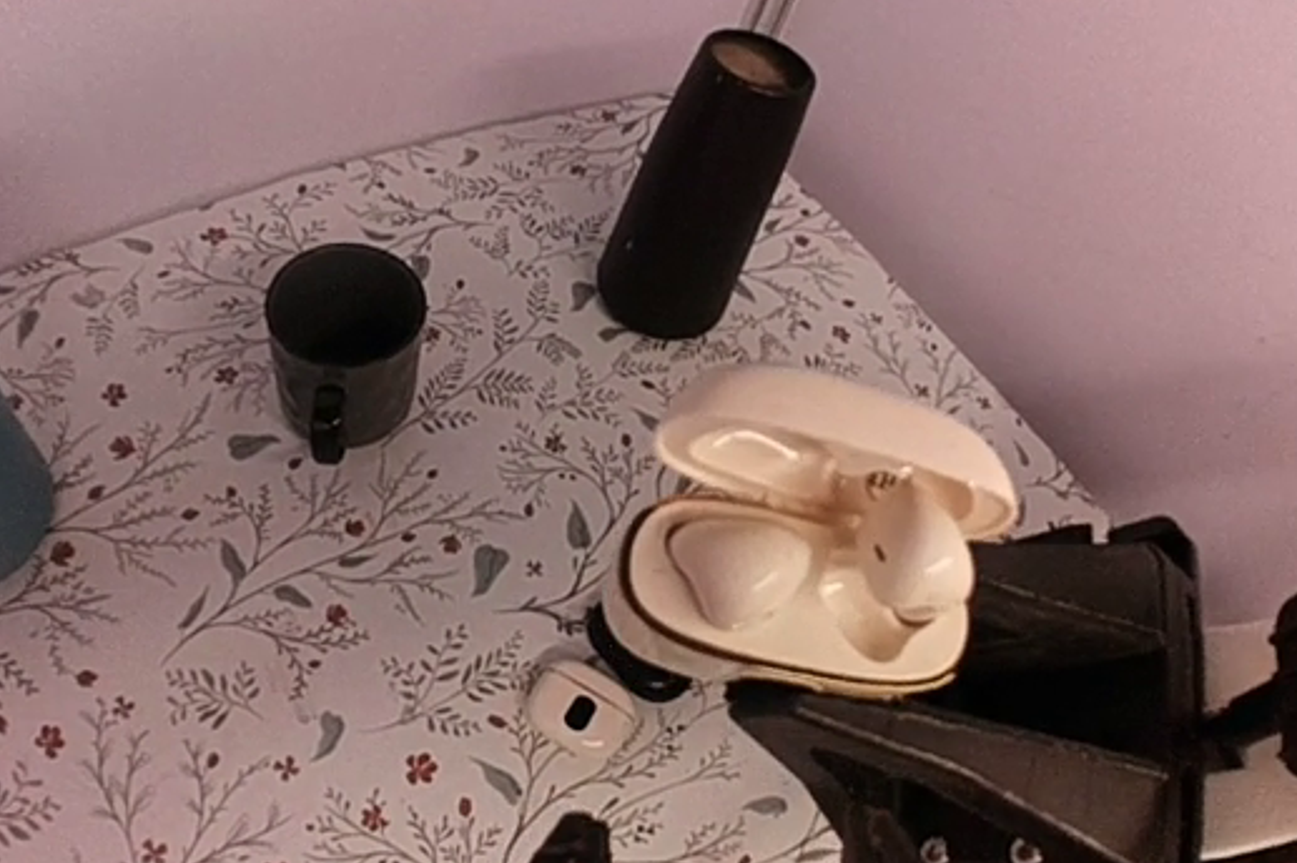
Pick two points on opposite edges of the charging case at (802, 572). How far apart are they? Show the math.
Real size ≈ 4.1 cm
Opposite edges: (767, 678), (865, 388)
Size in the image = √((865 - 767)² + (678 - 388)²) = 306 px
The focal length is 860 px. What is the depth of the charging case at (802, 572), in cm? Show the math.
Distance from the camera = focal length × real size / size in the image = 860 × 4.1 / 306 = 11.5 cm
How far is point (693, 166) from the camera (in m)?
0.496
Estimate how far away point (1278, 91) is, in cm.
48.8
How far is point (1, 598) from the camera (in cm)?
33.8
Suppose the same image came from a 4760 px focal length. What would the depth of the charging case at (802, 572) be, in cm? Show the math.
Distance from the camera = focal length × real size / size in the image = 4760 × 4.1 / 306 = 63.8 cm
